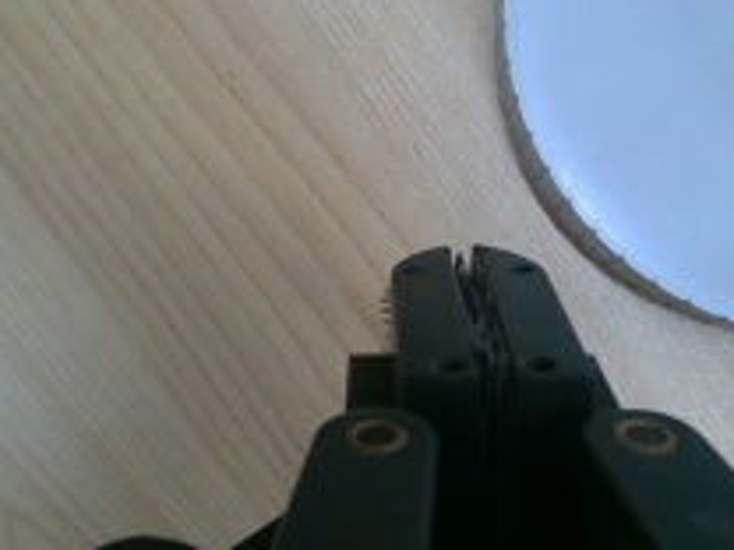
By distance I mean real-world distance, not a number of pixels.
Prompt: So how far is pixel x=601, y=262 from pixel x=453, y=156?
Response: approximately 5.0 cm

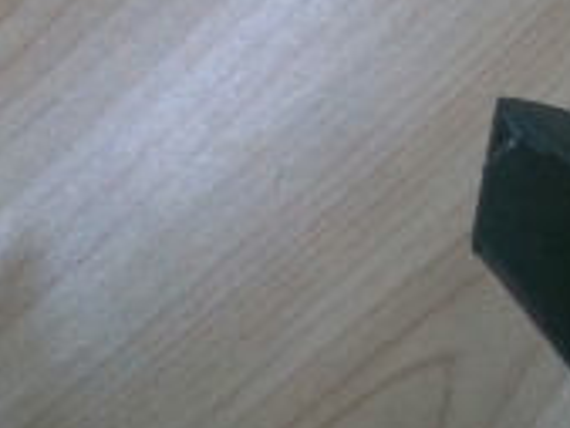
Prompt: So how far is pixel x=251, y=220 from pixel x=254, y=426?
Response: approximately 3.5 cm

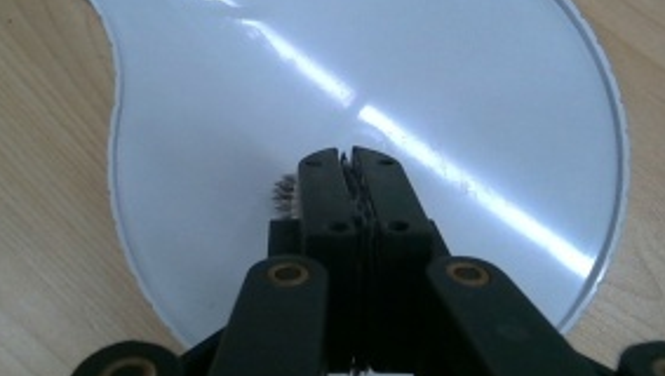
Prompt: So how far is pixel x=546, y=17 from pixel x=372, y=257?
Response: approximately 12.5 cm

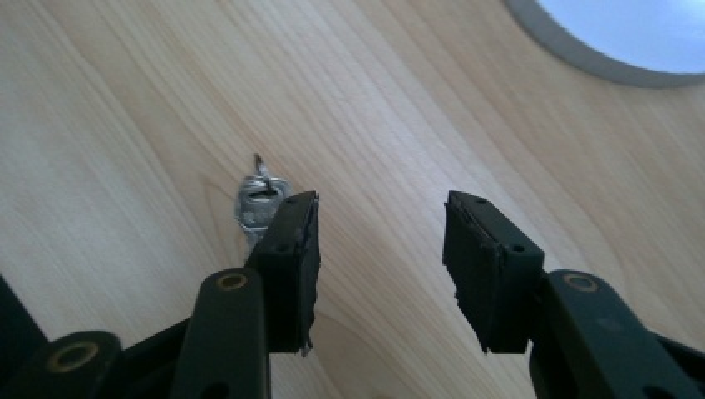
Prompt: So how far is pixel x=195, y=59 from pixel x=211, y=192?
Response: approximately 6.5 cm

